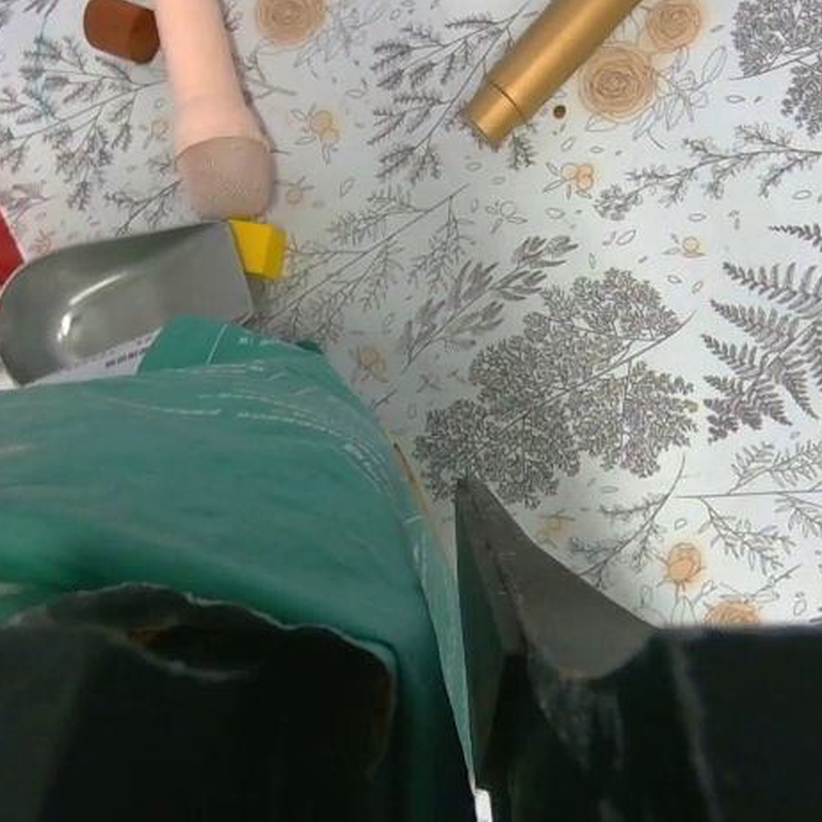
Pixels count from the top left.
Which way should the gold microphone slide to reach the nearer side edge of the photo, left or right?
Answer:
right
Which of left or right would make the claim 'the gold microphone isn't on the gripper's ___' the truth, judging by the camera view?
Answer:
left
